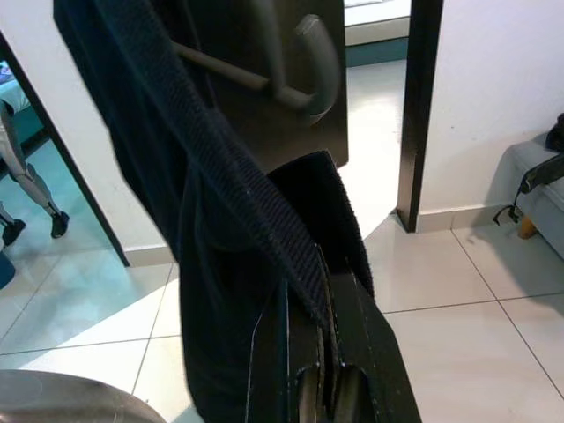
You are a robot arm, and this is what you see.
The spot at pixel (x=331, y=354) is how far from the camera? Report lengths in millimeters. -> 68 mm.
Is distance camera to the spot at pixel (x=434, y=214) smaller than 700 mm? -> No.
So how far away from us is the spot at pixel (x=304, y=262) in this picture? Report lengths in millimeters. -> 77 mm.
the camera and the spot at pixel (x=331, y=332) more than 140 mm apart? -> No.
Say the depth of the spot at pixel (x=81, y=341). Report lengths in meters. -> 1.070 m.
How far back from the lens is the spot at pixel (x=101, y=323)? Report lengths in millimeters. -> 1113 mm.
